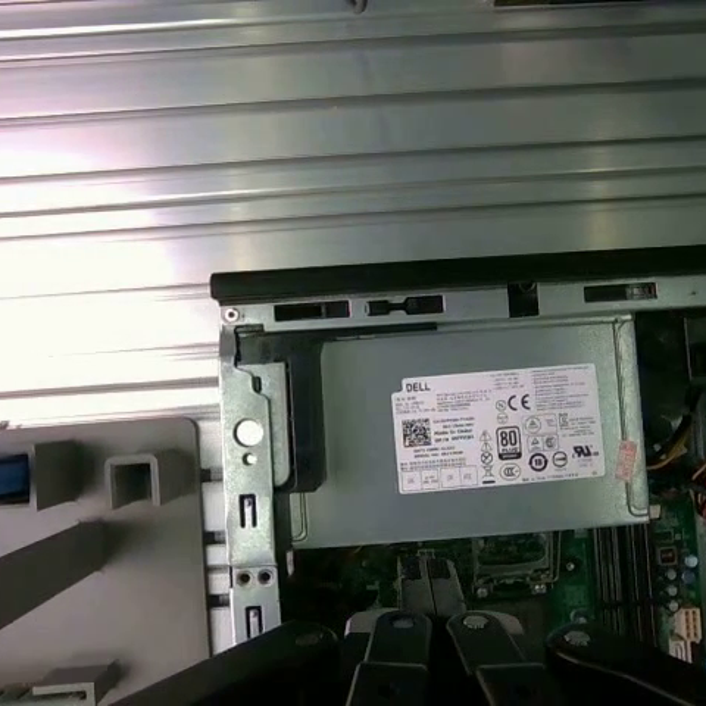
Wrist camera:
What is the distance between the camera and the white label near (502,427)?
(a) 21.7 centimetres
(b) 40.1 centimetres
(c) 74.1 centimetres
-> a
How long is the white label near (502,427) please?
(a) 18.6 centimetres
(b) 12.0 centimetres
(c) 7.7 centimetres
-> c
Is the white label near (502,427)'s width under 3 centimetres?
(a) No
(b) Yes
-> a
